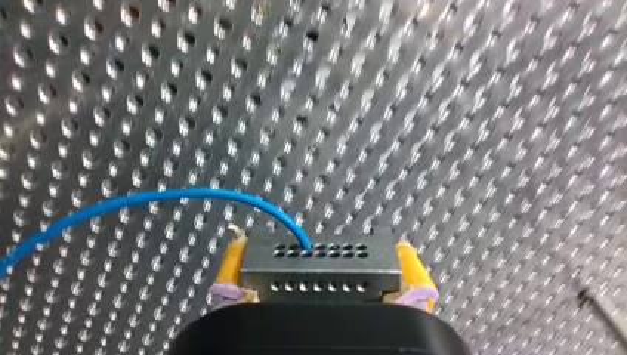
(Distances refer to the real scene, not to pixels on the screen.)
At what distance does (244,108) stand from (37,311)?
0.692 ft

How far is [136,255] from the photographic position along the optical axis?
29.4 cm

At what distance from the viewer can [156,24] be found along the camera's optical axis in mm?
220

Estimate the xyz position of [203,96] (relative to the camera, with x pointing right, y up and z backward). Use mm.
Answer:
(-60, 50, -240)

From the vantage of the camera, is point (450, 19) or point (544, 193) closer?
point (450, 19)

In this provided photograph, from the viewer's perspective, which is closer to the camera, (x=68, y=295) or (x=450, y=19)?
(x=450, y=19)

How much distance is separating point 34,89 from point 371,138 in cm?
18.2

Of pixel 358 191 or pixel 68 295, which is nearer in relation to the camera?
pixel 358 191

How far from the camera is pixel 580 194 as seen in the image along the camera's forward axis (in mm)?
289

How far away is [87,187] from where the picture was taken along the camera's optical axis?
26.4 cm

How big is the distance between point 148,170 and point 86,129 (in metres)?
0.039

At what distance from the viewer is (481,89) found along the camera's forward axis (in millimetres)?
247

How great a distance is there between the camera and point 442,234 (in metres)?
0.296

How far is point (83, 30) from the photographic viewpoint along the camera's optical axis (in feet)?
0.721

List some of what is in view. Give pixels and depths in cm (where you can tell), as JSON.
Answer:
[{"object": "blue cable", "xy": [150, 197]}, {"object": "small perforated metal connector", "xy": [318, 266], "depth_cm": 11.4}]

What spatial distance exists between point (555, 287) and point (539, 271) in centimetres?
2.1

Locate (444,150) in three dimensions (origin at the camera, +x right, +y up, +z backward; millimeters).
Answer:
(77, 24, -264)

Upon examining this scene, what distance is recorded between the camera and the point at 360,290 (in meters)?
0.116
